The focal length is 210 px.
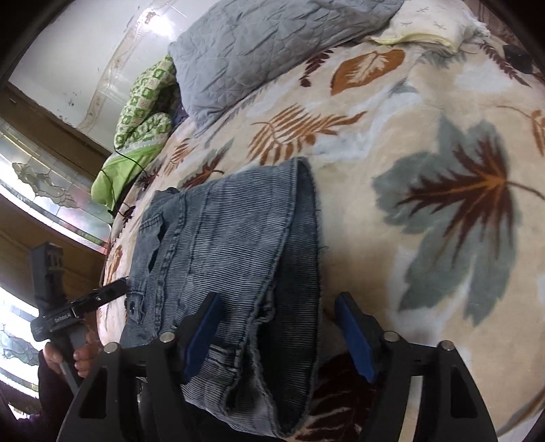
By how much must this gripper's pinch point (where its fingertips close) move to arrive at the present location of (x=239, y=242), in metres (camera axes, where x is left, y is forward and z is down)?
(0.025, 0.006, -0.034)

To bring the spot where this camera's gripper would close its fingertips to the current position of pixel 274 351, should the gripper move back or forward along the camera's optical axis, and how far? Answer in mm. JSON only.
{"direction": "back", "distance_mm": 25}

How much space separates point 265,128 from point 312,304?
26.5cm

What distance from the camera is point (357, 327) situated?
0.080 m

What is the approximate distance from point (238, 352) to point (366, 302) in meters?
0.076

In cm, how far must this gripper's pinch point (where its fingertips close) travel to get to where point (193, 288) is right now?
5.8

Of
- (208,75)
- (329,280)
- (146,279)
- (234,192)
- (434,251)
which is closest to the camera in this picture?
(434,251)

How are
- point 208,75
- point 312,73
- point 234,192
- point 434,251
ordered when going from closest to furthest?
point 434,251
point 234,192
point 312,73
point 208,75

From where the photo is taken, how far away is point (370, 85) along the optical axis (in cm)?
19.3

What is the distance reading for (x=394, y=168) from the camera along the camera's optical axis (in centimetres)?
11.9

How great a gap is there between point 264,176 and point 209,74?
0.414m

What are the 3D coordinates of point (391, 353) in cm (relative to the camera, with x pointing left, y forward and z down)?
(-4.3, 6.2, 4.3)

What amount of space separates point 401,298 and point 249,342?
86 millimetres

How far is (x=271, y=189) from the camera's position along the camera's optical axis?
0.143m

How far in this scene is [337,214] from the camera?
0.145 m

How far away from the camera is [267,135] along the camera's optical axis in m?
0.265

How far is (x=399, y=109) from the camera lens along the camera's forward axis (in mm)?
119

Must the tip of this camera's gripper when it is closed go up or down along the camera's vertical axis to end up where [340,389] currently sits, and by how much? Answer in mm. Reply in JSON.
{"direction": "down", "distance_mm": 53}

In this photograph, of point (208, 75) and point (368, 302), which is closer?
point (368, 302)

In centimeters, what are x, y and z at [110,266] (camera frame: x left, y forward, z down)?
(50.8, 49.0, 8.4)

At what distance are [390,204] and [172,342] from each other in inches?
5.47

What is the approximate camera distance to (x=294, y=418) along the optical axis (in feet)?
0.286

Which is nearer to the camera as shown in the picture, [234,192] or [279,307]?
[279,307]

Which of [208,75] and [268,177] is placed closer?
[268,177]

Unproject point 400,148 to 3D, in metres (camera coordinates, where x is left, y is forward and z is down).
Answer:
(-0.087, 0.117, -0.064)

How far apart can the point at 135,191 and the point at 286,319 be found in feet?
2.303

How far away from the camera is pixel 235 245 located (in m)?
0.135
